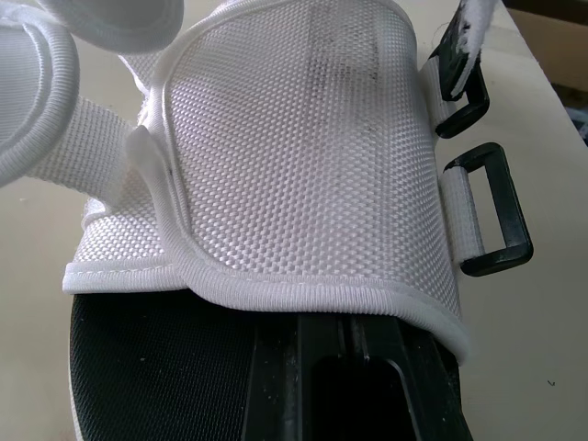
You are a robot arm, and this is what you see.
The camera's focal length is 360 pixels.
depth to point (378, 314) (centimetres) ... 6.1
depth to point (295, 158) (centimetres) ... 7.8
point (240, 113) distance from viewpoint (centimetres) ... 8.7
point (186, 166) range from camera (centimetres) ... 8.1
point (296, 186) → point (295, 158) length (centimetres) ... 0.7
distance from camera to point (299, 268) (centimetres) ... 6.4
camera range to point (296, 186) (centimetres) ... 7.4
